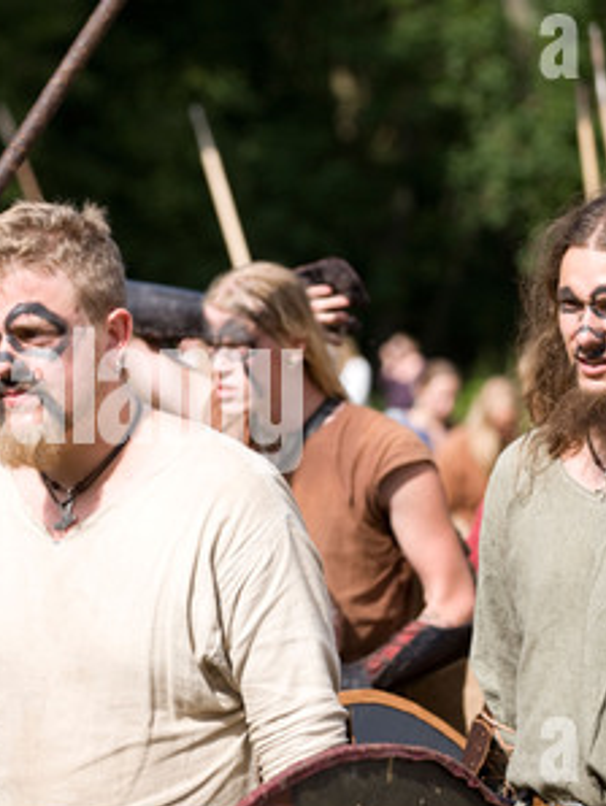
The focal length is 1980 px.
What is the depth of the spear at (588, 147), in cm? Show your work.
Endpoints: (578, 80), (593, 198)
Real size ≈ 39.2 cm
Size in the image = √((593 - 578)² + (198 - 80)²) = 119 px
Distance = focal length · real size / size in the image = 1980 · 39.2 / 119 = 652.2 cm
